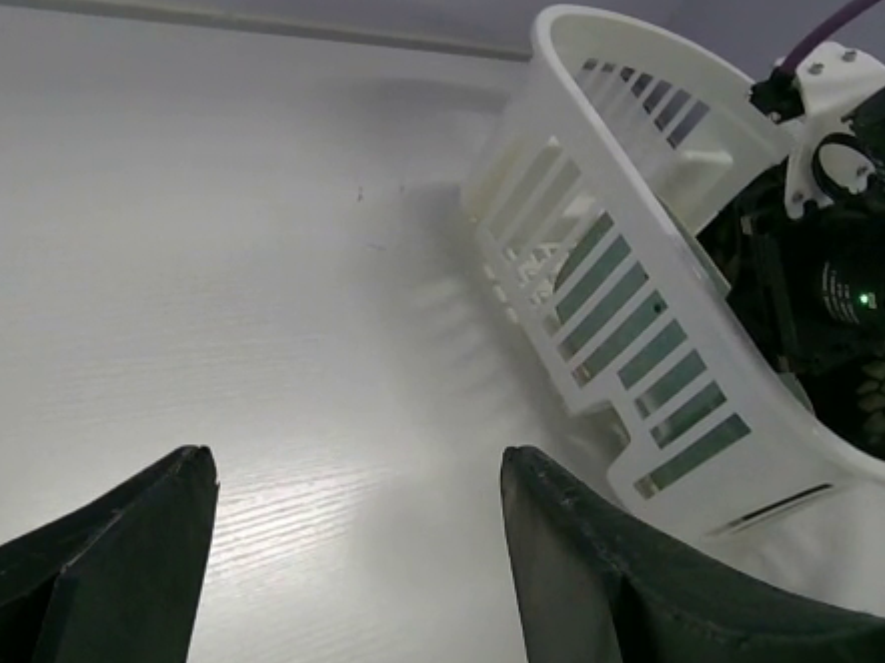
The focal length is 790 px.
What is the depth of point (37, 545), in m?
0.094
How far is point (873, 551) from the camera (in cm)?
64.1
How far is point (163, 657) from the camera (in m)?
0.115
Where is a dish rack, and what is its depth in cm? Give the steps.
Position in the image: (667, 351)
Edges: (526, 80), (834, 488)
Size in pixels = sqrt((834 - 526)^2 + (488 - 80)^2) = 511 px
Real size ≈ 30.9 cm
Depth = focal length * real size / size in pixels = 790 * 30.9 / 511 = 47.8 cm
